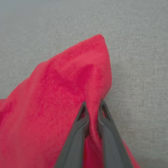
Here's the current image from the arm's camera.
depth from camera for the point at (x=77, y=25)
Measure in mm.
about 254 mm
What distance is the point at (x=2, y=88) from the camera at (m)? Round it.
about 0.23 m
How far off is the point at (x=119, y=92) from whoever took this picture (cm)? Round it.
about 15 cm
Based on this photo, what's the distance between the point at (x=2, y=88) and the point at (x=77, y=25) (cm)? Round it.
about 20 cm
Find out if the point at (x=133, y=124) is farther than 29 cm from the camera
no
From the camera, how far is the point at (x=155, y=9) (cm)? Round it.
about 21 cm
